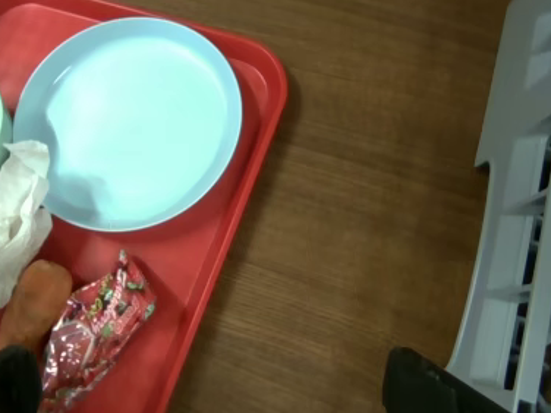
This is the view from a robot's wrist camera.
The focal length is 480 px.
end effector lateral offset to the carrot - 119mm to the left
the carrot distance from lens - 323mm
